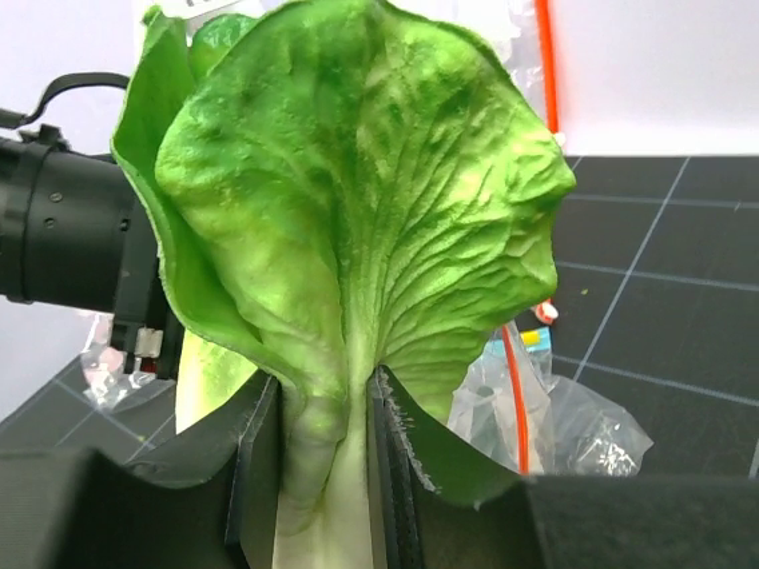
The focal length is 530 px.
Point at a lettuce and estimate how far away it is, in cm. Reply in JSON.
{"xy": [350, 180], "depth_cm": 11.5}
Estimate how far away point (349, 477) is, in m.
0.13
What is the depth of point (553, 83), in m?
0.57
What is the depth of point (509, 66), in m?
0.58
